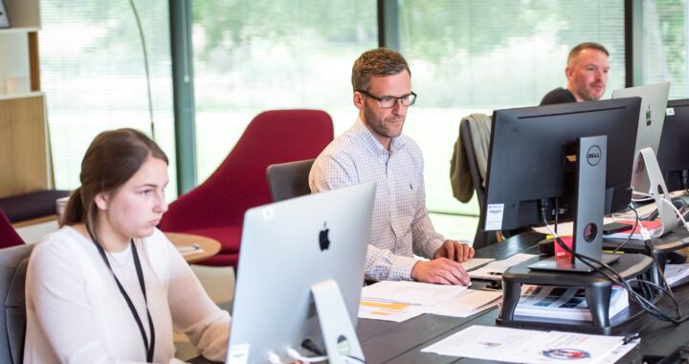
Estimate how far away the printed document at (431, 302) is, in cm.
269.7
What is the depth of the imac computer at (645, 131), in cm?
332.0
